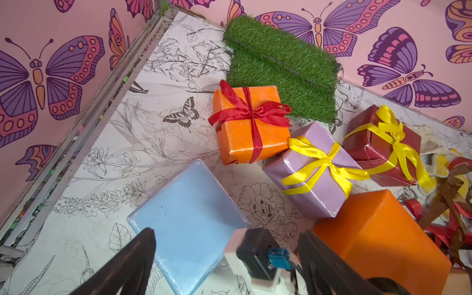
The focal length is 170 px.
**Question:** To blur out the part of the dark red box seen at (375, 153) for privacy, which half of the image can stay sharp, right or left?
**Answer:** left

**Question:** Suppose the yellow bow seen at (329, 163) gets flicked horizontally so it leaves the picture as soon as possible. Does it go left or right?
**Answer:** right

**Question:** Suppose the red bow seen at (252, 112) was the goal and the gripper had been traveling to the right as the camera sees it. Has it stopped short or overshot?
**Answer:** stopped short

